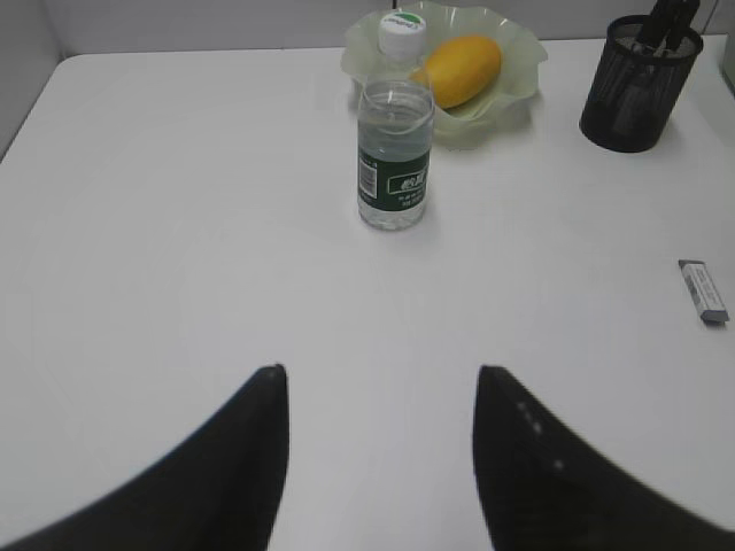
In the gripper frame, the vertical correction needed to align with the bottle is 3 cm up.
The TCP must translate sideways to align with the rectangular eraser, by 25 cm to the right.
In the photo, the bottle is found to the right of the gripper.
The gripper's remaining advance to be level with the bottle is 32 cm.
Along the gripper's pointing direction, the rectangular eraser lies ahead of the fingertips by 30 cm.
